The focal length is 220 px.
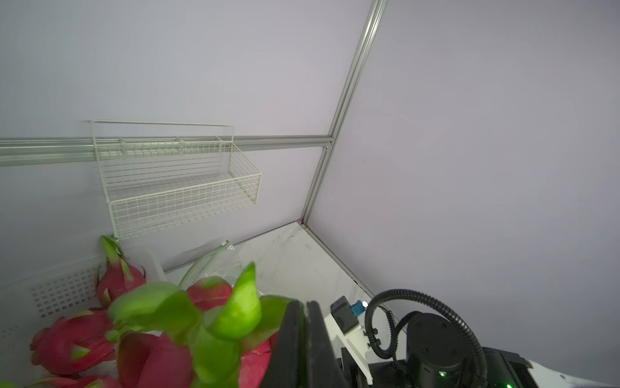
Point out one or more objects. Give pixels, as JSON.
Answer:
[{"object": "magenta dragon fruit", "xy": [157, 363]}]

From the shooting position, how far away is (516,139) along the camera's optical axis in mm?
520

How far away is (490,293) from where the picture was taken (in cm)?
60.8

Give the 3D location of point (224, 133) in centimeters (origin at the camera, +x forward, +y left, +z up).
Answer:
(55.7, 20.5, 13.8)

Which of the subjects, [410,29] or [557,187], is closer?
[557,187]

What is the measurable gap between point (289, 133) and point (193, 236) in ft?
1.412

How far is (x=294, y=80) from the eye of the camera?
0.619 metres

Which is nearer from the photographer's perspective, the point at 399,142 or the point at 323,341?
the point at 323,341

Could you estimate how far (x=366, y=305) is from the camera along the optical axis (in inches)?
11.94

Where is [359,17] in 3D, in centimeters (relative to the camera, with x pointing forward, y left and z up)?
(65.9, -16.5, 49.2)

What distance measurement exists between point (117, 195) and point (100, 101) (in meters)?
0.182

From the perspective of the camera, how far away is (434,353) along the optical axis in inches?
9.45

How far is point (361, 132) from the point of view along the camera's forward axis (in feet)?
2.599

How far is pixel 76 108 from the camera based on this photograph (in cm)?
35.5

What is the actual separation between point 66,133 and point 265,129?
40.2 centimetres

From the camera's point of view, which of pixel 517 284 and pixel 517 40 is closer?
pixel 517 40

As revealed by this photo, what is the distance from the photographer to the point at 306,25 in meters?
0.557

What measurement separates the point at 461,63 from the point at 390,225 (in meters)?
0.485
